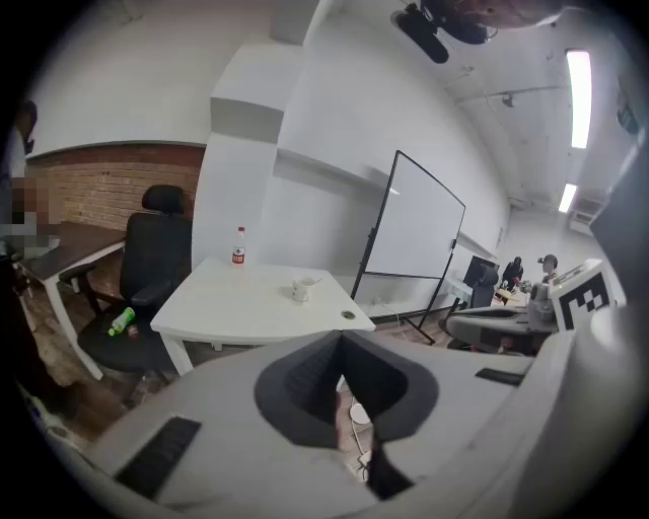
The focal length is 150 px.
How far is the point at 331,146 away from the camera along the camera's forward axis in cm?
83.6

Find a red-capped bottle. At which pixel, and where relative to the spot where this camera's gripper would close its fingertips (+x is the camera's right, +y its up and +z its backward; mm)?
(239, 246), offset (-454, 107, -587)

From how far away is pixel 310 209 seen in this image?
42.30 inches

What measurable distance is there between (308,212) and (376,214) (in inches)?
23.92

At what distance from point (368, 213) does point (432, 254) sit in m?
0.739

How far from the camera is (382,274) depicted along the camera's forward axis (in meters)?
1.128

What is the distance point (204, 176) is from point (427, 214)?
1.550m

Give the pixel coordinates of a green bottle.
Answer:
(122,322)

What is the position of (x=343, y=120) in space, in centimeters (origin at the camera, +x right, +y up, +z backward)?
(8.9, 90.1, -79.9)

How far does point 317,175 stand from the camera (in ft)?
3.321

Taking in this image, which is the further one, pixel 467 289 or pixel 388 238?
pixel 467 289

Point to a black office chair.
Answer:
(152, 265)

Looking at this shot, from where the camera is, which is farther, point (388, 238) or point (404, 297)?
point (404, 297)

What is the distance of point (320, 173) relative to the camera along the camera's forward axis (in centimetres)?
101.4

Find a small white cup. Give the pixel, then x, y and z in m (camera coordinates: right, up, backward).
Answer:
(301,290), at (-0.111, -0.132, -0.599)

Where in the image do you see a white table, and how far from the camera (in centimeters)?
(232, 308), 45.5 centimeters

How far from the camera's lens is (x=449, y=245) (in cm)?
139.0

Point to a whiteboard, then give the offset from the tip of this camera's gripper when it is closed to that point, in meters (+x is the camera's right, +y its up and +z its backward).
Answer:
(411, 237), offset (0.633, 0.210, -1.005)

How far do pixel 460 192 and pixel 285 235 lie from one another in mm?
2106

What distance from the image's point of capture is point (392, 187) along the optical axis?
91.2 centimetres

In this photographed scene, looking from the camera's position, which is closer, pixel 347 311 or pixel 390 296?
pixel 347 311

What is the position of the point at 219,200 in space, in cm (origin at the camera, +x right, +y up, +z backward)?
(-59.4, 31.1, -69.4)

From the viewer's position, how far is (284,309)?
21.26 inches
